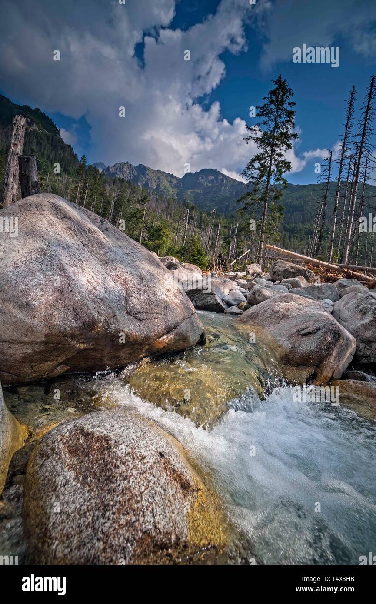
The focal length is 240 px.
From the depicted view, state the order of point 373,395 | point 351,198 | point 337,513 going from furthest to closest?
1. point 351,198
2. point 373,395
3. point 337,513

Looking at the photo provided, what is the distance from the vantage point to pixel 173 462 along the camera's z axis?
7.71 feet

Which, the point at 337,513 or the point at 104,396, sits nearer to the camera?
the point at 337,513

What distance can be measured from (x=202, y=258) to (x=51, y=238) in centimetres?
2688

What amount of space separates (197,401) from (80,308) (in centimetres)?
242

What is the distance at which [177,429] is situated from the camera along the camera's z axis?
3457 mm

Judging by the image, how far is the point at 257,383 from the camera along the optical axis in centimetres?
504

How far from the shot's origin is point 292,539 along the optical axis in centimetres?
235

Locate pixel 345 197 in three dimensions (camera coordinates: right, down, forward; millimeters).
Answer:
(19787, -13164, 29656)

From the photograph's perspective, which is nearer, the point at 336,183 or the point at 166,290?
the point at 166,290

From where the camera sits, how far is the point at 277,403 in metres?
4.82

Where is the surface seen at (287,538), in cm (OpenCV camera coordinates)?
(98, 234, 234)

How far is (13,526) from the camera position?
1877 mm

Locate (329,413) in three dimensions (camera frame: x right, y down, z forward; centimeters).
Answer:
(278, 219, 464)

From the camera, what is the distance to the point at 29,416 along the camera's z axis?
294 cm

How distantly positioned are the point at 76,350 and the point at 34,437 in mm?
1221

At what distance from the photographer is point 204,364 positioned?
511 cm

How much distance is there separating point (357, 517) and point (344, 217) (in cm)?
4572

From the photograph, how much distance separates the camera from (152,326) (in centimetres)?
445

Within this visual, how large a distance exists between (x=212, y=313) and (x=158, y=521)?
8198 mm

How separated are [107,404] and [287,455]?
281 cm

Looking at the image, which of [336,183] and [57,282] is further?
[336,183]

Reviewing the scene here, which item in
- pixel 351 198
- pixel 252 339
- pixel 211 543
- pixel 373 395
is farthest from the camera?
pixel 351 198
